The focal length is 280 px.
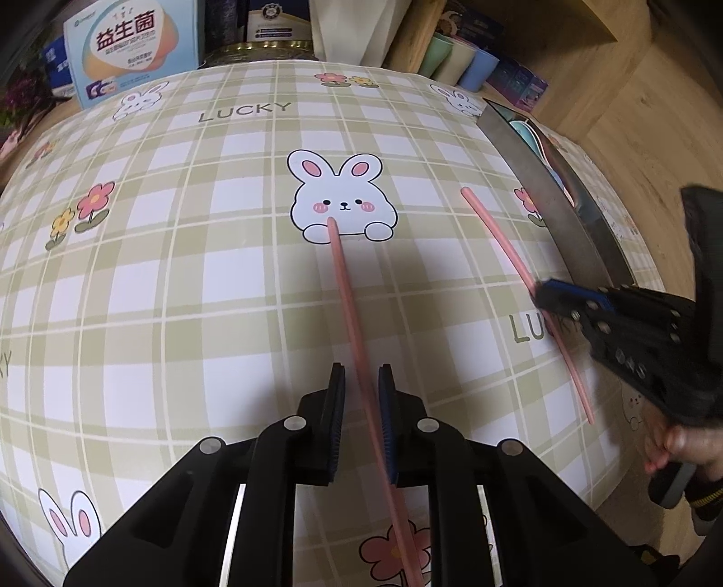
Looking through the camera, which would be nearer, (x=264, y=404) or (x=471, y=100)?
(x=264, y=404)

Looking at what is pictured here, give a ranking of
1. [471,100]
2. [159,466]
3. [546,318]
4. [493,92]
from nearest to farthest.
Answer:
[159,466] < [546,318] < [471,100] < [493,92]

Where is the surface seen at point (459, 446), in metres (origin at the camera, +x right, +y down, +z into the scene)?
(0.027, 0.040, 0.065)

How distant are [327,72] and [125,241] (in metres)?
0.327

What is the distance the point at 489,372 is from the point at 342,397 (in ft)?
0.312

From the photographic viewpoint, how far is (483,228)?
200mm

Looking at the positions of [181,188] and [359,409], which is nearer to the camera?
[359,409]

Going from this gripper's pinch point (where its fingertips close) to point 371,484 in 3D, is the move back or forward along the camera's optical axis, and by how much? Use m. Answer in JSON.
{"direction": "back", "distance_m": 0.019}

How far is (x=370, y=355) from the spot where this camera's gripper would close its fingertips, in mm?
12

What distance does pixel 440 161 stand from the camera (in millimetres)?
226

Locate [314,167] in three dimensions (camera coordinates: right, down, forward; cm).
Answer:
(-3.3, -9.8, 18.7)

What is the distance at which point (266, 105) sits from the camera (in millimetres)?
217

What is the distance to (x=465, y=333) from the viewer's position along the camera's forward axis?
15.6 centimetres

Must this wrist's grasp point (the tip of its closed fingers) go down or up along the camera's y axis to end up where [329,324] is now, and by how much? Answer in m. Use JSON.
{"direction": "up", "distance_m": 0.022}

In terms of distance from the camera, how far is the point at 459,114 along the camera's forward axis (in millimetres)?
298

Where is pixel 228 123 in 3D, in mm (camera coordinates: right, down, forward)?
(-120, -162, 195)

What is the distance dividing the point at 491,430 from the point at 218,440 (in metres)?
0.140

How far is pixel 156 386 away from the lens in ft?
0.350

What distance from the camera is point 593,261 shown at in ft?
0.583

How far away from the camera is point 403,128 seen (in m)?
0.241

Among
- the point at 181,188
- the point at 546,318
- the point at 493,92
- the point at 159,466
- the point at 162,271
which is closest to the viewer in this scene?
the point at 159,466

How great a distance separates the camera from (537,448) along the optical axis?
0.135 m

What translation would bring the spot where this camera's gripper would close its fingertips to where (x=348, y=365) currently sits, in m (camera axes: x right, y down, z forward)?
(-0.005, -0.002, 0.004)

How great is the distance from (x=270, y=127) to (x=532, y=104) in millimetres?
697

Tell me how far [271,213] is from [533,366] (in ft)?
0.656

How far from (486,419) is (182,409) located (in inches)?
6.37

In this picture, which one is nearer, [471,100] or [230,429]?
[230,429]
